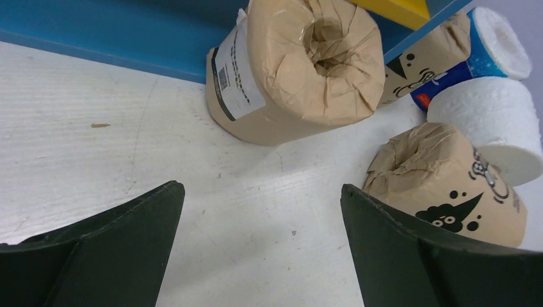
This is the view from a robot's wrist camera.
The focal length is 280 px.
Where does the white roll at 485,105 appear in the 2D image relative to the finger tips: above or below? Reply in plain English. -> In the 2D image, the white roll at 485,105 is above the finger tips.
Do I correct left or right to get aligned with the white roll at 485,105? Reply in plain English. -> In this image, the white roll at 485,105 sits on the gripper's right.
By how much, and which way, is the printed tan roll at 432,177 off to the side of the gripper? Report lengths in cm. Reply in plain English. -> Taken left-right from the claw, the printed tan roll at 432,177 is located 14.2 centimetres to the right.
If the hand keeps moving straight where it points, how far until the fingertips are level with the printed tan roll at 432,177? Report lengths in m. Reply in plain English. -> The printed tan roll at 432,177 lies ahead of the gripper tips, along the gripper axis, by 0.054 metres.
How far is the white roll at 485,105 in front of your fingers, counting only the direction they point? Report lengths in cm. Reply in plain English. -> Only counting the approach direction, the white roll at 485,105 is forward of the fingertip plane by 16.8 centimetres.
